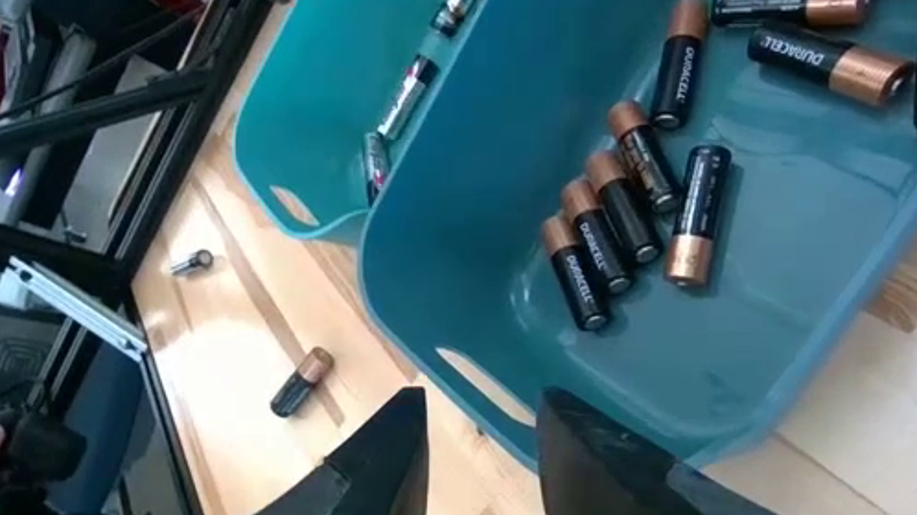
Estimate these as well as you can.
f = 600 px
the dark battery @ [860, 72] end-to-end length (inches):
1.9
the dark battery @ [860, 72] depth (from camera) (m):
0.179
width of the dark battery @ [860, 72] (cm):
1.3
